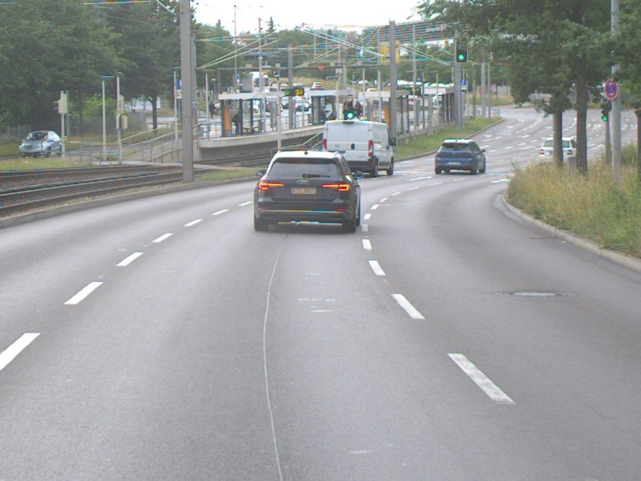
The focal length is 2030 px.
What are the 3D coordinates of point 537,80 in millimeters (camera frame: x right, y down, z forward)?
(6772, -4959, 63223)

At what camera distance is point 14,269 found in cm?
2352

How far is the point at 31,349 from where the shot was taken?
14918mm

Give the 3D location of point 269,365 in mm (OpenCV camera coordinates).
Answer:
(-358, 873, 14261)

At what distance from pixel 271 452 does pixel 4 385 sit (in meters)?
3.01

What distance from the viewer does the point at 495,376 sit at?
45.5 feet

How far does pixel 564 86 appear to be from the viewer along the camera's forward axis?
64074mm

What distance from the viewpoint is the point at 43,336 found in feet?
52.4

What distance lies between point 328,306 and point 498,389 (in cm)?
620

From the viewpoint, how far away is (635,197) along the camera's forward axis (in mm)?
30878

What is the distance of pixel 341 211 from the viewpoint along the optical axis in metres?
34.0

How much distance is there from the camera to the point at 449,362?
48.4ft

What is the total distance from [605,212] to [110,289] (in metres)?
14.0

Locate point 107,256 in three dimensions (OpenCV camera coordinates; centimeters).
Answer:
(-279, 21, 2648)

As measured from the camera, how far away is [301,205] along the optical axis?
111 feet
